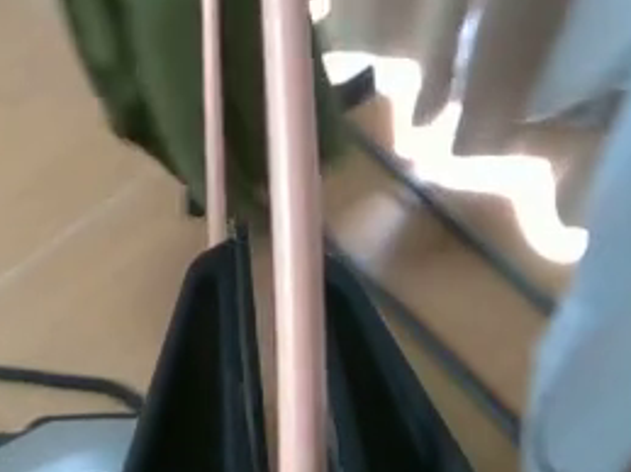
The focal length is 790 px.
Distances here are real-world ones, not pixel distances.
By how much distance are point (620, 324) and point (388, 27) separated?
2.344 feet

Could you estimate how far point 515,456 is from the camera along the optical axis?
1029 mm

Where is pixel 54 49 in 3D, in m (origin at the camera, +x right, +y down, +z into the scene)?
(-0.450, -0.320, 1.345)

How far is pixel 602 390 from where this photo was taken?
2.058 ft

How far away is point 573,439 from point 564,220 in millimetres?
546

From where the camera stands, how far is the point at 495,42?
1015 millimetres

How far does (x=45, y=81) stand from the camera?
1.307 meters

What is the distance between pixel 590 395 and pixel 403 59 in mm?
702

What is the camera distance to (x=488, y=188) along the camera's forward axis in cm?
121.0

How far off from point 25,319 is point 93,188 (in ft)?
0.761

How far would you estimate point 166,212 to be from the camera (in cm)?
117.9

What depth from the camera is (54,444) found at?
0.772m

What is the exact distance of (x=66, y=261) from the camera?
44.96 inches

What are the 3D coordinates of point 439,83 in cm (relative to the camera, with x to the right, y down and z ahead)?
(17.4, -21.8, 120.7)

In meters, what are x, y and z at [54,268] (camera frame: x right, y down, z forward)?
(-0.386, 0.048, 1.136)

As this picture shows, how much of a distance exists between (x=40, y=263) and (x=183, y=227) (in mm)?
221

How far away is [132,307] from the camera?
1104 mm

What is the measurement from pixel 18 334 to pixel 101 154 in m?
0.318
